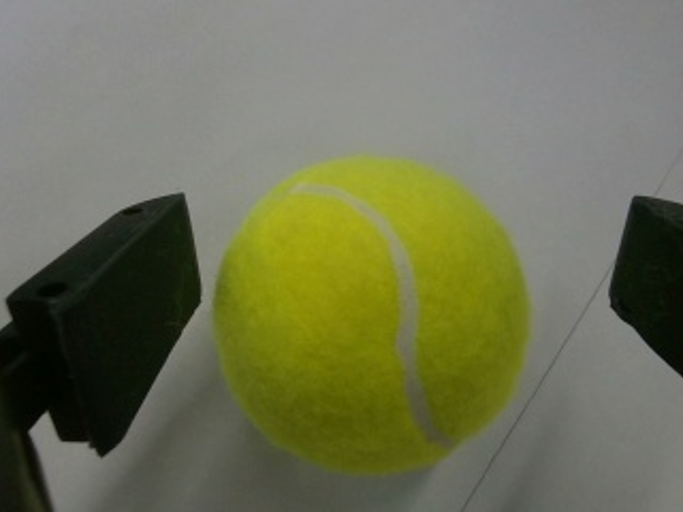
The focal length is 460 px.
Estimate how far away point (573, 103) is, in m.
0.174
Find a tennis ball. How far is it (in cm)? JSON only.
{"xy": [374, 308], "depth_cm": 7.3}
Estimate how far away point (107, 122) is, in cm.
13.6
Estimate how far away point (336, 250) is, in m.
0.075
